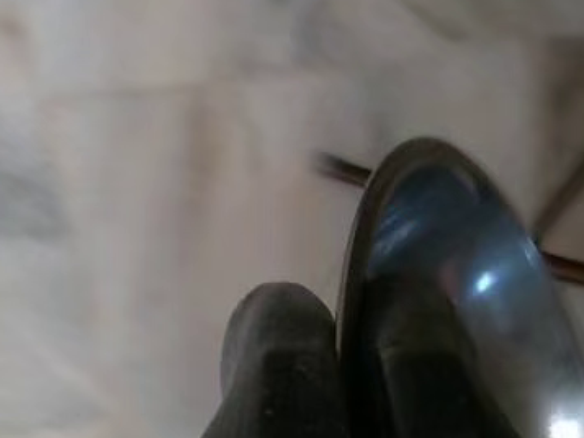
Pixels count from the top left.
The point at <450, 210> vs the point at <49, 193>, which is nearer the lens? Answer in a sentence.
Answer: The nearer to the camera, of the point at <450, 210> and the point at <49, 193>, is the point at <450, 210>.
